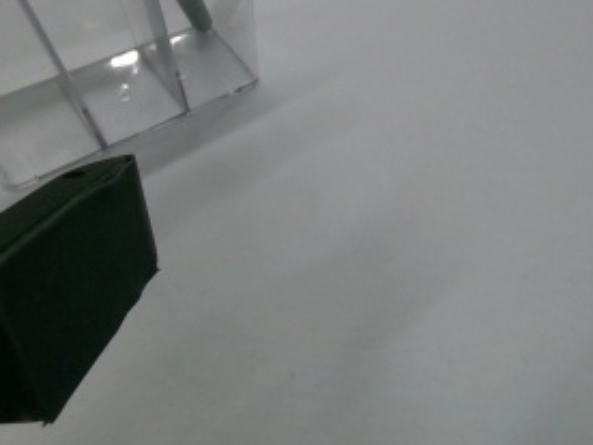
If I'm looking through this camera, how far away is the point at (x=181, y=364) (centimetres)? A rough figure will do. 17
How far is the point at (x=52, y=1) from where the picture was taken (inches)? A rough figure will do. 6
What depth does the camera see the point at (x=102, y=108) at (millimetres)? 236
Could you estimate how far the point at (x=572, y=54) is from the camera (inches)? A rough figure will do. 10
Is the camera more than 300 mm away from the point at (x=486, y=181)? No
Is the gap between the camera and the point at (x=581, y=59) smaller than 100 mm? No
